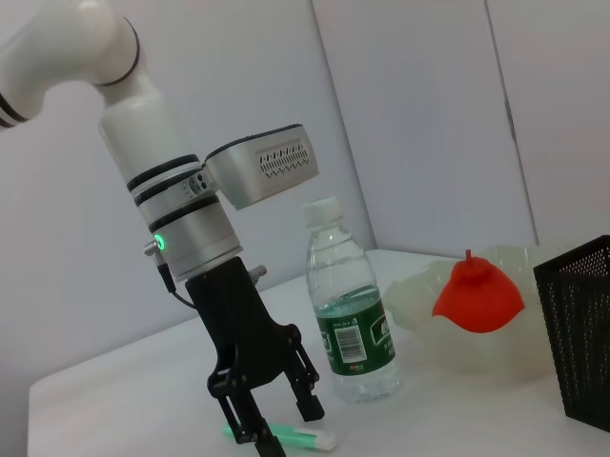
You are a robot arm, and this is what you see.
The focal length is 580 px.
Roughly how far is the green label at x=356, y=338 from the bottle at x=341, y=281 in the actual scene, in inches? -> It comes to 1.9 in.
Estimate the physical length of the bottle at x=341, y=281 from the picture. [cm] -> Maybe 17.5 cm.
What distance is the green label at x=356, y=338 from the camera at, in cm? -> About 48.1 cm.
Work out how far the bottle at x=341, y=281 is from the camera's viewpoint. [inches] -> 18.9 in, roughly.
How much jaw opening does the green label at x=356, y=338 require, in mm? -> Probably around 57 mm.
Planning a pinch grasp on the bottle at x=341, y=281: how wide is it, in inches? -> Approximately 2.2 in.
